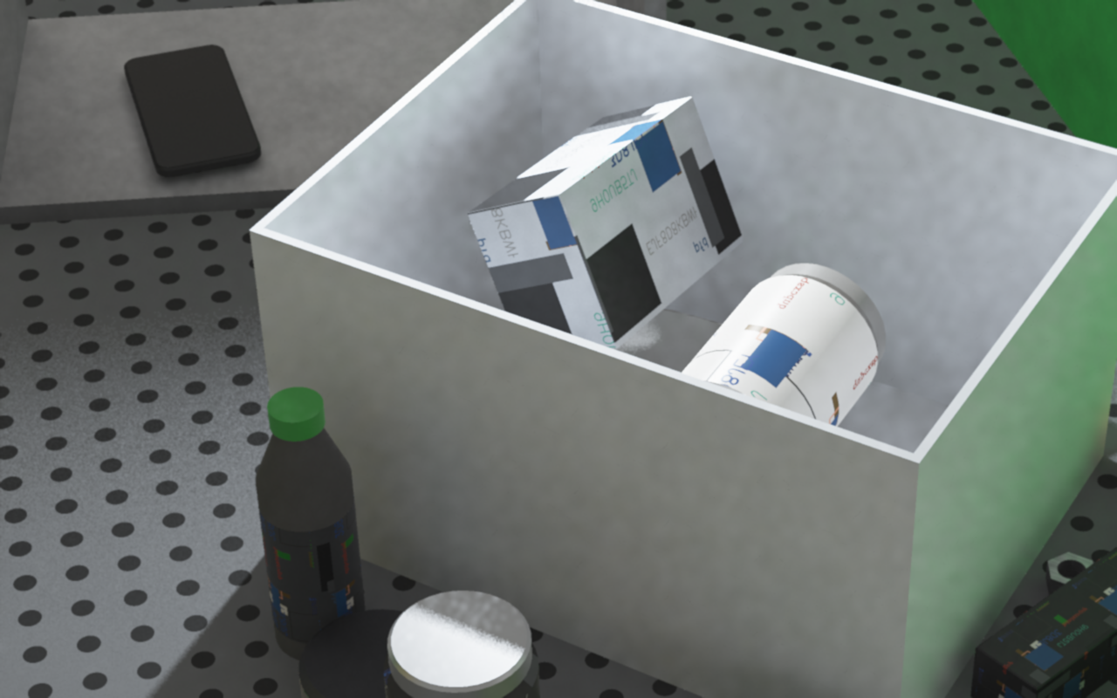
Operator: Out of the box at (610, 224) and the phone at (191, 111), which one is the farther away?
Robot: the phone
Operator: is the bottle at (306, 522) more distant from the lens than point (674, 8)
Robot: no
Operator: Let me know the depth of point (453, 193). (in meters)
Robot: 1.60 m
Operator: For my depth test, please say which of point (160, 277) and point (620, 502) is the farther object.
Robot: point (160, 277)
Operator: Distance from the bottle at (306, 522) to the phone at (191, 111)? (in meters)
Robot: 0.56 m
Operator: In the actual world, point (412, 249) is how far from the box at (610, 224)? (in meters)
Robot: 0.16 m
Operator: In this image, is point (353, 601) over 2 m away from the camera?
Robot: no
